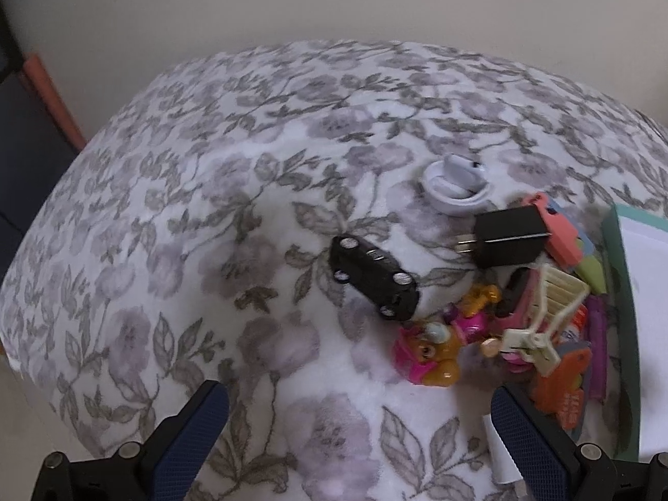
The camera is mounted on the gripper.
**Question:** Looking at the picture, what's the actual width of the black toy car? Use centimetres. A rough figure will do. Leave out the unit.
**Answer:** 3

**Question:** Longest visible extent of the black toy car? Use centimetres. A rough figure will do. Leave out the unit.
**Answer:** 7

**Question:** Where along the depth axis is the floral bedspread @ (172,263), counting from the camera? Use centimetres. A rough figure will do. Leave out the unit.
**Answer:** 25

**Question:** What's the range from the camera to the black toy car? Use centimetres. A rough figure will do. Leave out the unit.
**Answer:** 20

